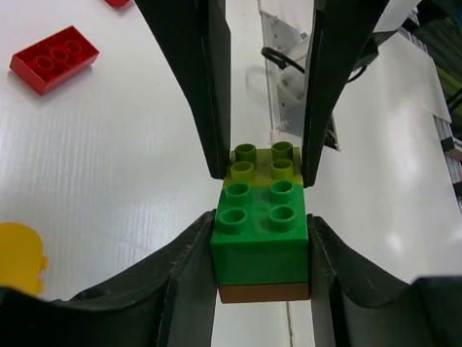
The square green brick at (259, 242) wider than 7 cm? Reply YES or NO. NO
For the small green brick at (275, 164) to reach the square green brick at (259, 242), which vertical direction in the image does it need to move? down
